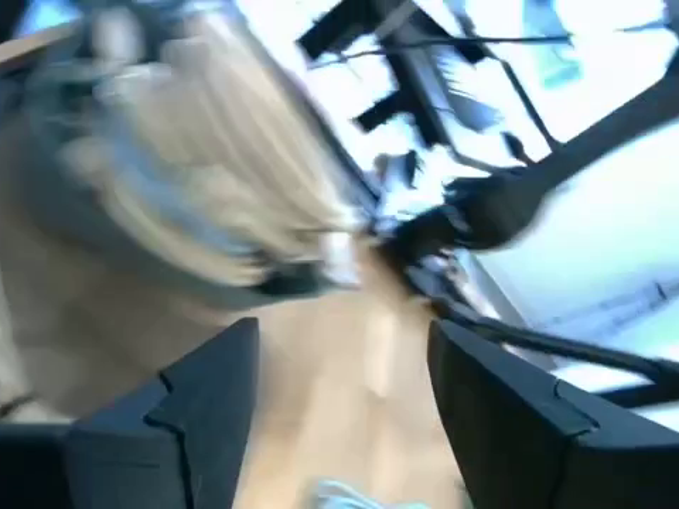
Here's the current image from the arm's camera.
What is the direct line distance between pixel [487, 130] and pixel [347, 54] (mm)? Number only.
360
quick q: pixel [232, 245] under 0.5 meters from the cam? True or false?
True
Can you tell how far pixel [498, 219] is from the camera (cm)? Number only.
50.9
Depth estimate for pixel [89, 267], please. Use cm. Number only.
25.6
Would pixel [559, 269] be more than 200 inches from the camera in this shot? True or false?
False
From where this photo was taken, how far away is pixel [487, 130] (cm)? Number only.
105.6
